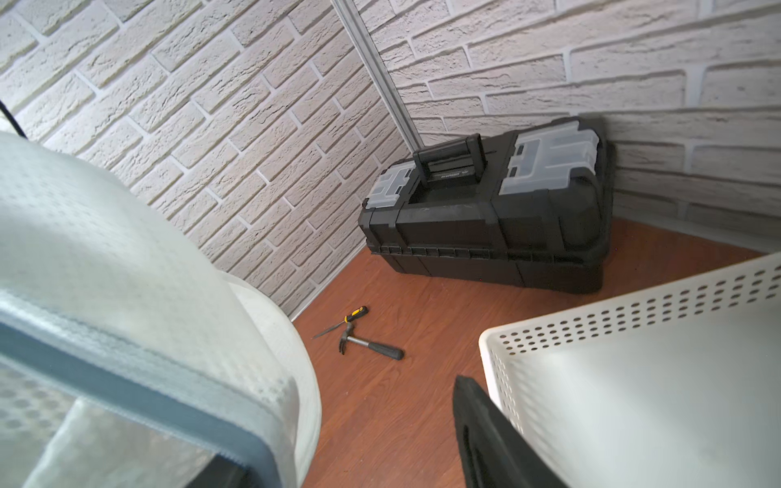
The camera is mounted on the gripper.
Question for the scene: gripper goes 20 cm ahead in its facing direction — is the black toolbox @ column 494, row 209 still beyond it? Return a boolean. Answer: true
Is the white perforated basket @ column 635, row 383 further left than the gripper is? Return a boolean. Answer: false
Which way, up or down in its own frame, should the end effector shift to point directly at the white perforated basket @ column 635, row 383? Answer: down
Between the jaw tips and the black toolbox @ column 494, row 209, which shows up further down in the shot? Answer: the jaw tips
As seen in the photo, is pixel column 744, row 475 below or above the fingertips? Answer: below
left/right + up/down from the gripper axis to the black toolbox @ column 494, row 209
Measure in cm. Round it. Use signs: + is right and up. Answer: (16, -5)
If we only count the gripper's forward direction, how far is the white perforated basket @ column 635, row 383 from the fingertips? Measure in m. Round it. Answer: 0.15
